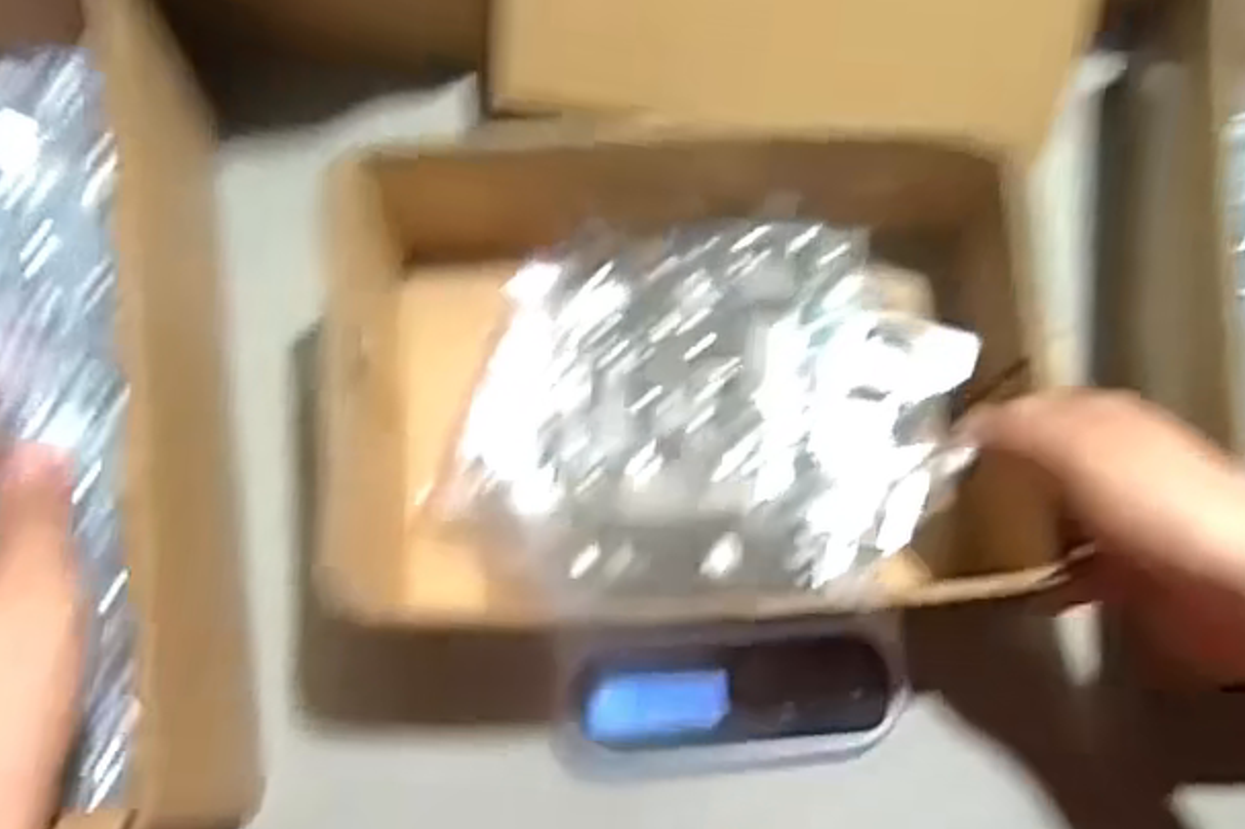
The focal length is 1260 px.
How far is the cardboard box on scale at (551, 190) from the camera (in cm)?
47.7
